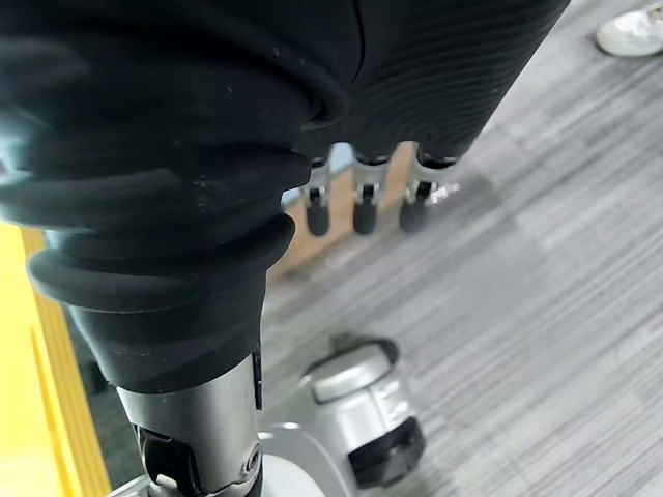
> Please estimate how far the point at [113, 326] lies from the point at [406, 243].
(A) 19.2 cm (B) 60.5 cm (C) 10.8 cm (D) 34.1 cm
(B) 60.5 cm
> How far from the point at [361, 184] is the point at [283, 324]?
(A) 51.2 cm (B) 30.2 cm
(A) 51.2 cm
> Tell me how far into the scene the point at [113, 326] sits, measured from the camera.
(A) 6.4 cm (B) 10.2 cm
(A) 6.4 cm
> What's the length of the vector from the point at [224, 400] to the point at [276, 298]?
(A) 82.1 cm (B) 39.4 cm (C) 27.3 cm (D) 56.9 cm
(D) 56.9 cm
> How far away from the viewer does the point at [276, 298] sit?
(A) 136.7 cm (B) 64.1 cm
(B) 64.1 cm
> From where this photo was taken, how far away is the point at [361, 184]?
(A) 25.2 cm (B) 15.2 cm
(B) 15.2 cm
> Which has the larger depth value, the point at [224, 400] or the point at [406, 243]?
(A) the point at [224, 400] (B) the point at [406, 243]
(B) the point at [406, 243]
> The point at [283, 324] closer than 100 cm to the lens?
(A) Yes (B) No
(A) Yes
